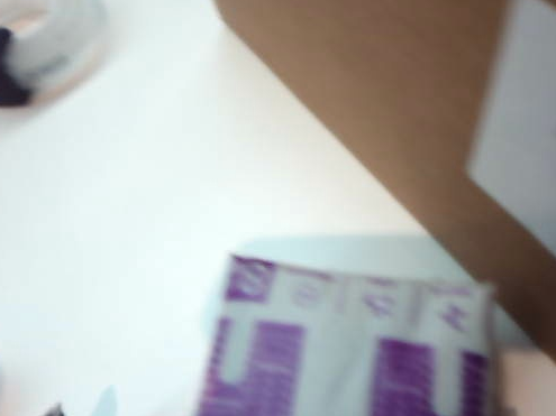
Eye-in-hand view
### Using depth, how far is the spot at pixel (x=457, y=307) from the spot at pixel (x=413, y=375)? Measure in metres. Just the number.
0.015

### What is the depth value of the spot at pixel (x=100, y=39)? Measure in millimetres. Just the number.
171

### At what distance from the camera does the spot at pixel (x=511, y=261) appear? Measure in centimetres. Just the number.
9.4

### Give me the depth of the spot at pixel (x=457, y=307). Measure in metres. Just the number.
0.090

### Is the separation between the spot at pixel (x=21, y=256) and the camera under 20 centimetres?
yes

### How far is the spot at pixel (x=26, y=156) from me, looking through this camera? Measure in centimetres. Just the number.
15.4

